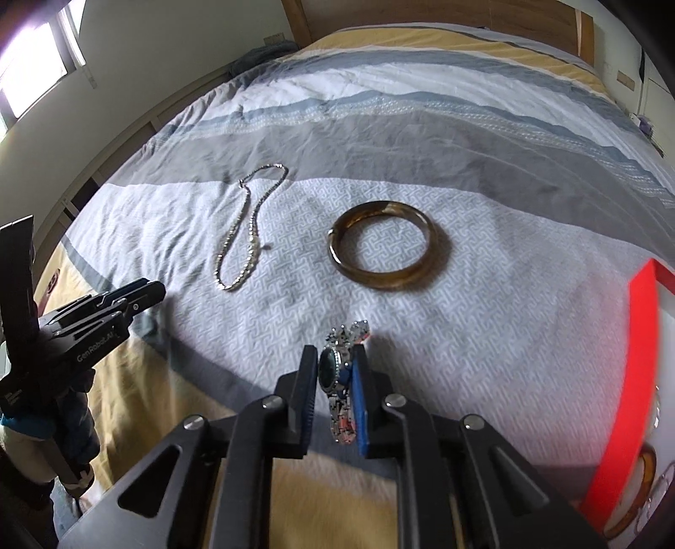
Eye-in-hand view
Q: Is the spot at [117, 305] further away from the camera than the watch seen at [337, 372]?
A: Yes
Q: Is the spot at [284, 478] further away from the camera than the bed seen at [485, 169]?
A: No
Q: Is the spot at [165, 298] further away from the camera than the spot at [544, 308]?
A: Yes
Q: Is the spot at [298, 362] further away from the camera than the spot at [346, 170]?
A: No
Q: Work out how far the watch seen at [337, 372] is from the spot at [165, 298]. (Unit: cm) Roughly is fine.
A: 18 centimeters
